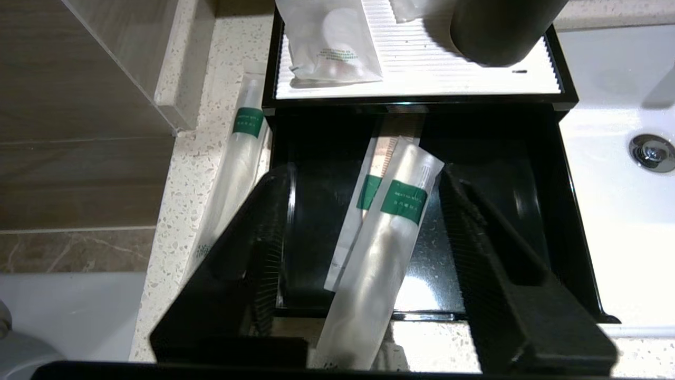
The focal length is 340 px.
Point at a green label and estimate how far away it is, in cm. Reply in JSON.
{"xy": [406, 197], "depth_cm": 23.6}
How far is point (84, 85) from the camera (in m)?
0.252
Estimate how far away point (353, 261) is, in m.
0.211
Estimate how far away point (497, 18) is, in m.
0.210
